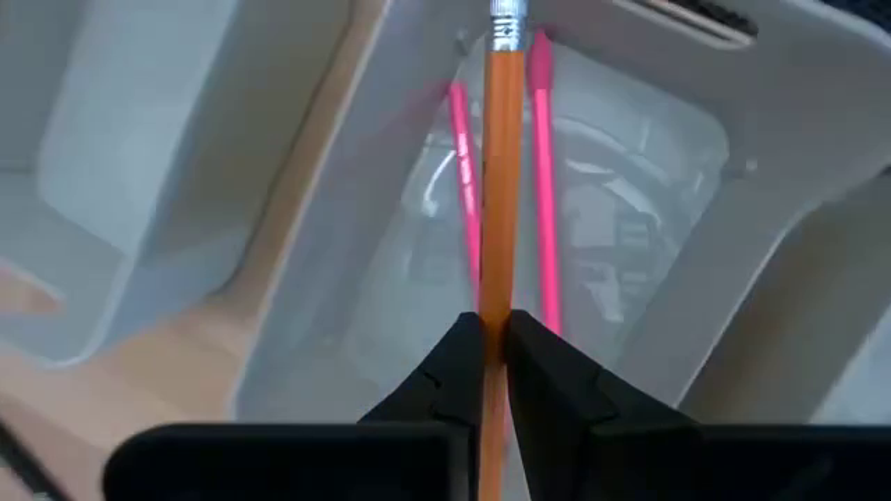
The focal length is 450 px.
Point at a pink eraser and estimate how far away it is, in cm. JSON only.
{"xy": [539, 53], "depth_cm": 18.6}
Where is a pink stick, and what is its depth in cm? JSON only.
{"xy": [462, 132], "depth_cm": 19.9}
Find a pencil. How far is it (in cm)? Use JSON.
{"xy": [506, 75], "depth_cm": 7.6}
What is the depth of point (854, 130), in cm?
12.3
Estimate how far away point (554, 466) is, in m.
0.070
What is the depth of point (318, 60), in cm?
19.2
